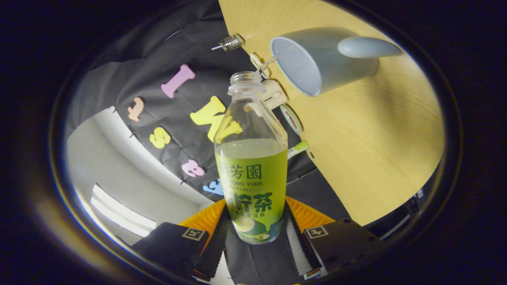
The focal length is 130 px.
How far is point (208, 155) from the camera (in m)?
1.063
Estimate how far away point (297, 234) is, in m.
0.063
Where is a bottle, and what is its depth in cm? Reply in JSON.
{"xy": [250, 137], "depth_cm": 8.4}
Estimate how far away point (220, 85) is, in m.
0.708
